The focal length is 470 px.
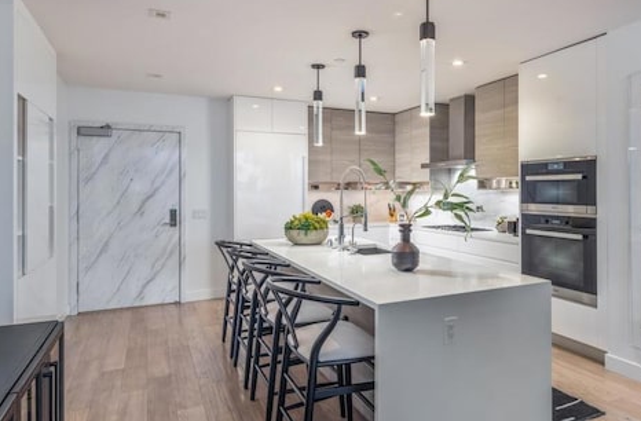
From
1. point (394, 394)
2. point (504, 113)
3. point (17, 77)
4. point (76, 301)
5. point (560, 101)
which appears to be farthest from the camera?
point (76, 301)

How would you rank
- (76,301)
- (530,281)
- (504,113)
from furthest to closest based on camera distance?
(76,301) → (504,113) → (530,281)

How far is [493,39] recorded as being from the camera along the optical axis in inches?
139

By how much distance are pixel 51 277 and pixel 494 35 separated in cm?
406

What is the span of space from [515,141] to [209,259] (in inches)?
150

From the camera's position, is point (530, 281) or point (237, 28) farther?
point (237, 28)

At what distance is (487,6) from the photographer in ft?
9.58

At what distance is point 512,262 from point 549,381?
219cm

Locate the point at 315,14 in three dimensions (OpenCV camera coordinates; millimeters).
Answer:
(-22, -1295, 3180)

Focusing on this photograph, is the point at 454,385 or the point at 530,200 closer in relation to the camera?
the point at 454,385

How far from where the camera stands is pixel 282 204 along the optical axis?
5925mm

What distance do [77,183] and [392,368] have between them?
4.75 meters

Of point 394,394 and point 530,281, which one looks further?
point 530,281

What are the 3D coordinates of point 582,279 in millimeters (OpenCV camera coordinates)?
(2069, 547, 3513)

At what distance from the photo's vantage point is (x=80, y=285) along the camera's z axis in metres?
5.48

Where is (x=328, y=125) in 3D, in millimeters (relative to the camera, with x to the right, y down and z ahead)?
(117, -1123, 6329)

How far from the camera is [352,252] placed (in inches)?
131

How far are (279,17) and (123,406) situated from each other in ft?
8.88

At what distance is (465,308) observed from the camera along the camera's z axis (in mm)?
2017

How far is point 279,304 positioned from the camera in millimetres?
2181

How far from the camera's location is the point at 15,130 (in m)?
3.01

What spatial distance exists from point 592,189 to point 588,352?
4.28ft

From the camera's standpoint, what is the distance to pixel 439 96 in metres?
5.64
